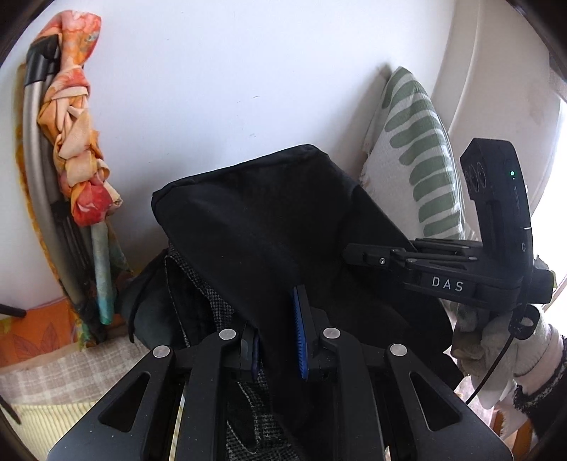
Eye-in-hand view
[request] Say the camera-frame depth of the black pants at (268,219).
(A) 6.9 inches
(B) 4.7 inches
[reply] A
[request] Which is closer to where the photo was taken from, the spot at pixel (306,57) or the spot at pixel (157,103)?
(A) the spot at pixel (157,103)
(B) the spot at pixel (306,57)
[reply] A
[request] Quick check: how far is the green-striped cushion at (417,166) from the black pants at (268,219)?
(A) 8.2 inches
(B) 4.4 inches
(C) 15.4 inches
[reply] C
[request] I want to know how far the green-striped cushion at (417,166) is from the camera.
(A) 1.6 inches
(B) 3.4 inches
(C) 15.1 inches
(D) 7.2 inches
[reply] C
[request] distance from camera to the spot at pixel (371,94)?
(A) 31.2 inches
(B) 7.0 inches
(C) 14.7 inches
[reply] C
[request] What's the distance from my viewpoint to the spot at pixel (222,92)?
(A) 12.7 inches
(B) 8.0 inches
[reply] B
